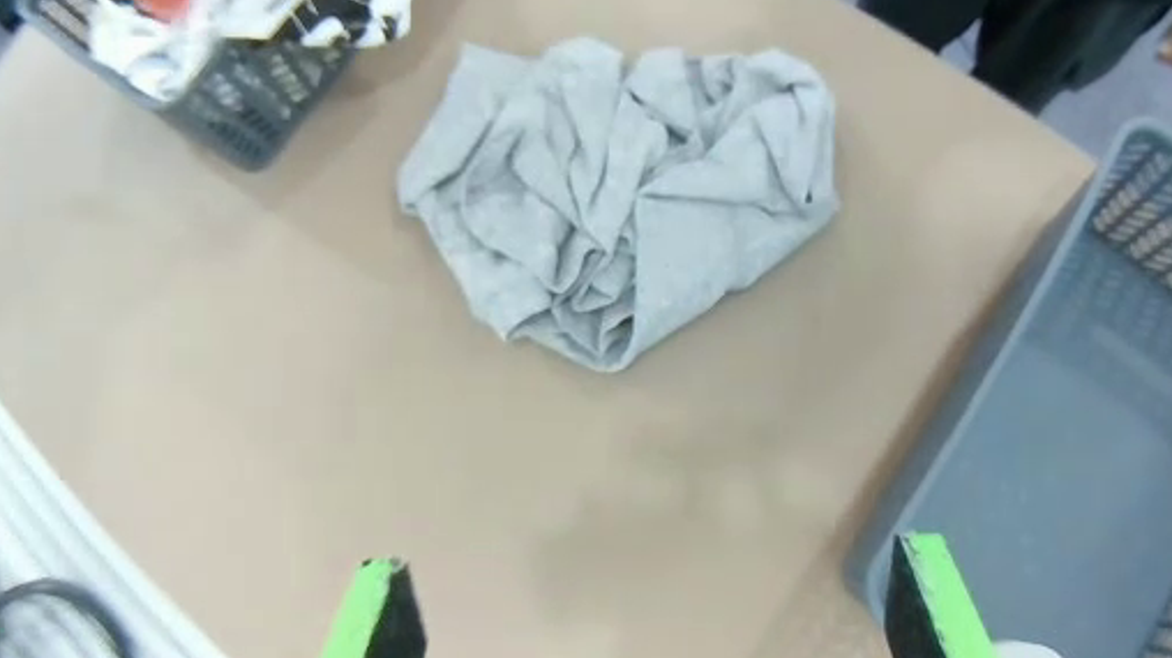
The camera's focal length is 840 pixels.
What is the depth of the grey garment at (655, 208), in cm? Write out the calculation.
Actual size ≈ 26.4 cm
Edge pixels: (401, 193), (829, 219)
Size in the image = √((829 − 401)² + (219 − 193)²) = 429 px
Depth = focal length × actual size ÷ size in the image = 840 × 26.4 ÷ 429 = 51.7 cm
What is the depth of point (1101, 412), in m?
0.49
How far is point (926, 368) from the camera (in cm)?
49.5
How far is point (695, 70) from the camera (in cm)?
52.5
